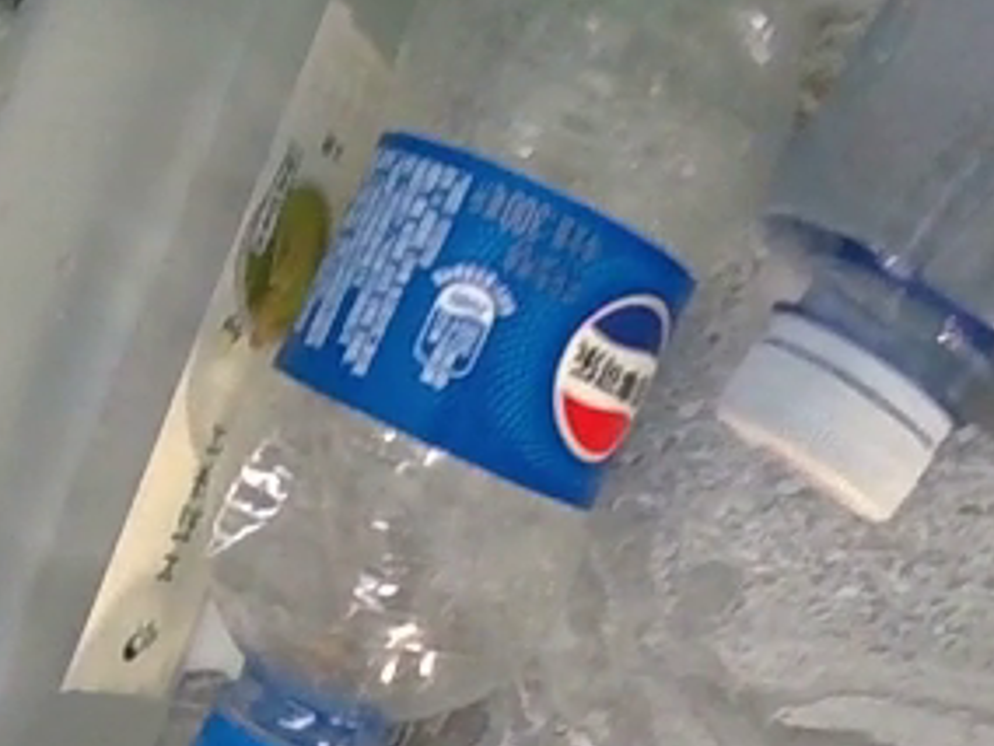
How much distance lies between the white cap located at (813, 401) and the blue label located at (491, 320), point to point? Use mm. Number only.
47
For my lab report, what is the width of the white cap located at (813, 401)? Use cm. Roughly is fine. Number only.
2
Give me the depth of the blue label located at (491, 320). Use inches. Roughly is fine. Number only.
8
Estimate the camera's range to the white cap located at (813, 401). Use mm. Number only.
195
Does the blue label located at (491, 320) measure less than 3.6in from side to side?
yes
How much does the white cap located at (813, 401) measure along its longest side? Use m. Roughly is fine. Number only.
0.03
